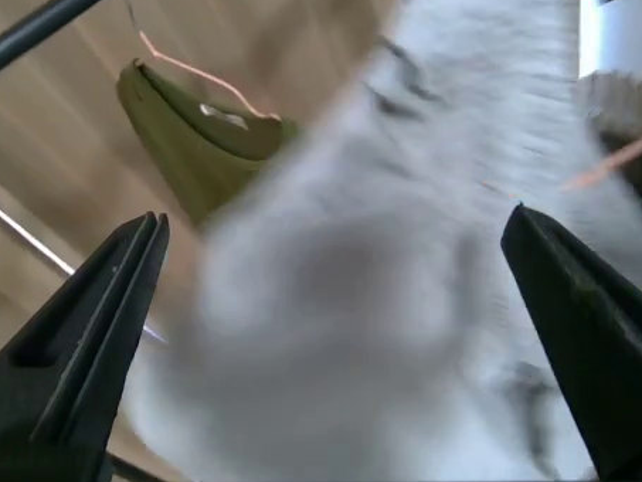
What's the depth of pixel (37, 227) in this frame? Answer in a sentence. Its depth is about 26.1 inches.
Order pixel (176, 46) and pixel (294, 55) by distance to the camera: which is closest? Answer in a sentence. Pixel (176, 46) is nearer.
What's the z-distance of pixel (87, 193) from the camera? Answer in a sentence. The camera is 26.5 inches from pixel (87, 193).
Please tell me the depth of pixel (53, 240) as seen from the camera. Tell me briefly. 27.1 inches from the camera.
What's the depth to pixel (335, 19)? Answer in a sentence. Its depth is about 30.3 inches.
